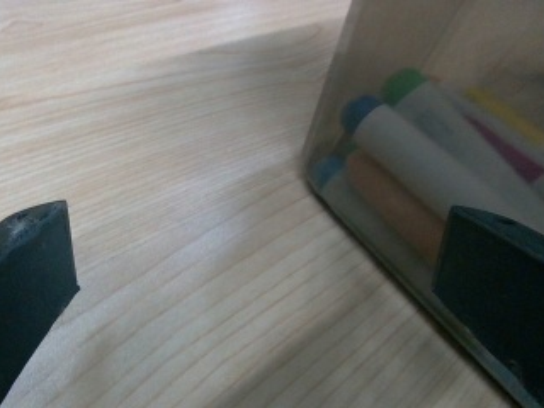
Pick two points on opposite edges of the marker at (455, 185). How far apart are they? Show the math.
Real span ≈ 1.4 cm
Endpoints: (436, 215), (467, 169)
Span in the image = √((467 − 436)² + (215 − 169)²) = 55 px
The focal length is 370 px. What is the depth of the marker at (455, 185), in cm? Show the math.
Distance = focal length × real span / span in the image = 370 × 1.4 / 55 = 9.4 cm
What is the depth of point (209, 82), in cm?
19.5
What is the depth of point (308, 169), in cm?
15.6
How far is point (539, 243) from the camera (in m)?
0.070
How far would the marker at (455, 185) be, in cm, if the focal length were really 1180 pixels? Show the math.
Distance = focal length × real span / span in the image = 1180 × 1.4 / 55 = 30.0 cm
